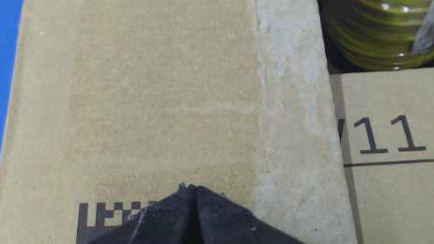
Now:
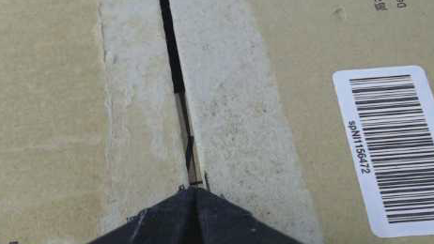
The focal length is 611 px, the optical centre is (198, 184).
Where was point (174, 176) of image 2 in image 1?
[328, 153]
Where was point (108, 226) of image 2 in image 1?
[261, 196]
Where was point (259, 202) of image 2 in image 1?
[414, 190]
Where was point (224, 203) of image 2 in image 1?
on the gripper
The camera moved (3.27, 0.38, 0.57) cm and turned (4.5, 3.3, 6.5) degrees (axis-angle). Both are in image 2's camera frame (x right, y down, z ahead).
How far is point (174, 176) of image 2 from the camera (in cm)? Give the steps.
In image 1: (328, 153)
Lens distortion: small
With the camera's turn undone = (328, 153) rotated by (-4.5, -3.3, -6.5) degrees = (290, 189)
Disparity in x = 290 - 174 = 116 px
Pixels from centre = 290 - 198 = 92 px
Depth = (focal length * move right - pixels from centre * move ahead) / disparity = (611 * 3.27 - 92 * 0.57) / 116 = (1997.97 - 52.44) / 116 = 1945.53 / 116 = 16.8 cm
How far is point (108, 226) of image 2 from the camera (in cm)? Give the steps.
In image 1: (261, 196)
Lens distortion: small
With the camera's turn undone = (261, 196) rotated by (-4.5, -3.3, -6.5) degrees = (230, 239)
Disparity in x = 230 - 108 = 122 px
Pixels from centre = 230 - 198 = 32 px
Depth = (focal length * move right - pixels from centre * move ahead) / disparity = (611 * 3.27 - 32 * 0.57) / 122 = (1997.97 - 18.24) / 122 = 1979.73 / 122 = 16.2 cm
